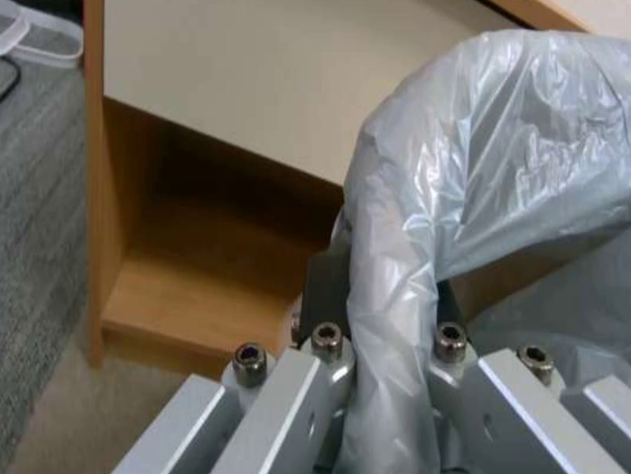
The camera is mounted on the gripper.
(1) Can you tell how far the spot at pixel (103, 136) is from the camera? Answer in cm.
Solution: roughly 32.3 cm
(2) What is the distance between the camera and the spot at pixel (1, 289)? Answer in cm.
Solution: roughly 48.4 cm
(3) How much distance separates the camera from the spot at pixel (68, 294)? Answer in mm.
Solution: roughly 510 mm
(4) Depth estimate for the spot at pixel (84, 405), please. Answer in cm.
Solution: roughly 43.7 cm
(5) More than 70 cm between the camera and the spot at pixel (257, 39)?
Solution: nope
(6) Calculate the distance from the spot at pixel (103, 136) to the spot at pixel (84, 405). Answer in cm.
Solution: roughly 24.6 cm
